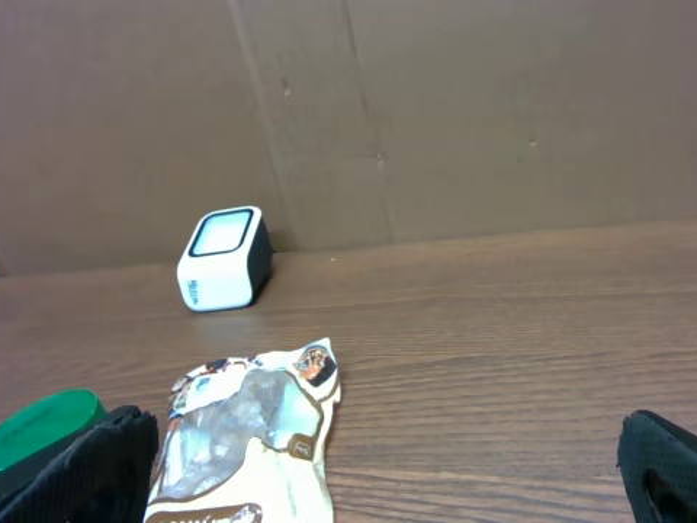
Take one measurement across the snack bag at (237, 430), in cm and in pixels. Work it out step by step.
True span ≈ 12.5 cm
Edges: (167, 430), (327, 430)
Span in pixels = 327 - 167 = 160 px
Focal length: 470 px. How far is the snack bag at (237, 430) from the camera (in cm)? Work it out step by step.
Distance = focal length × true span / span in pixels = 470 × 12.5 / 160 = 36.7 cm
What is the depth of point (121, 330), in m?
0.568
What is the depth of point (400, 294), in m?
0.526
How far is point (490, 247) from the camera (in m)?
0.593
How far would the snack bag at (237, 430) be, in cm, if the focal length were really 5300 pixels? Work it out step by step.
Distance = focal length × true span / span in pixels = 5300 × 12.5 / 160 = 414.1 cm
